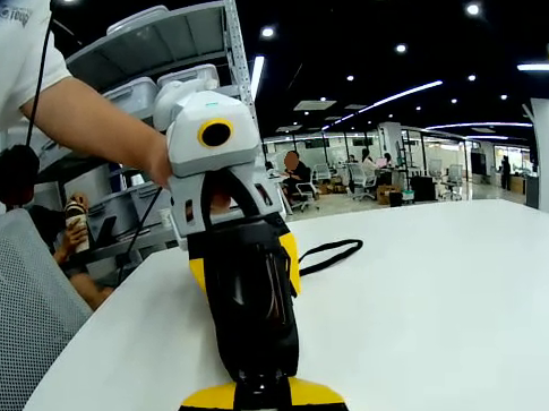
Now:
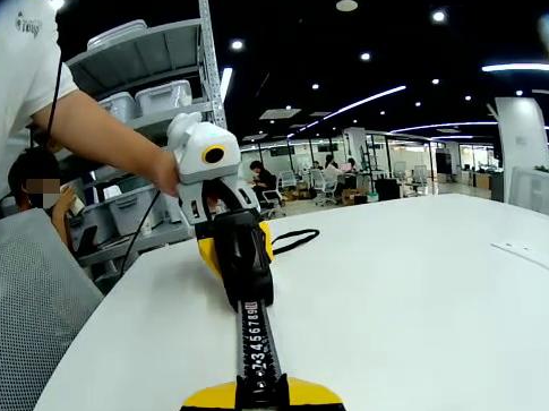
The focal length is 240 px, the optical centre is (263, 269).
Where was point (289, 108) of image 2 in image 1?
[323, 99]
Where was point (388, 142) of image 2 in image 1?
[424, 138]
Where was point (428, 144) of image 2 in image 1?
[463, 143]
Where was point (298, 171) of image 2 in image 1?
[332, 164]
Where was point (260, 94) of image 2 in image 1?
[294, 85]
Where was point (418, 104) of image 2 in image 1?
[454, 101]
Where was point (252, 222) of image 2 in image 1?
[270, 238]
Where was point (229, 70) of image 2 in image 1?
[260, 59]
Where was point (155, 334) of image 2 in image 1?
[123, 396]
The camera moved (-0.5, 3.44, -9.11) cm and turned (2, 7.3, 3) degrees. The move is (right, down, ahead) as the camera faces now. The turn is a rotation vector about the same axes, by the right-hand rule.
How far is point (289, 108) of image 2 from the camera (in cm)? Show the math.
Match in image 1: (323, 99)
Lens distortion: too large to triangulate
Estimated depth: about 444.8 cm
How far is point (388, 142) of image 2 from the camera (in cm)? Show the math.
Match in image 1: (424, 138)
Lens distortion: too large to triangulate
Estimated depth: about 492.5 cm
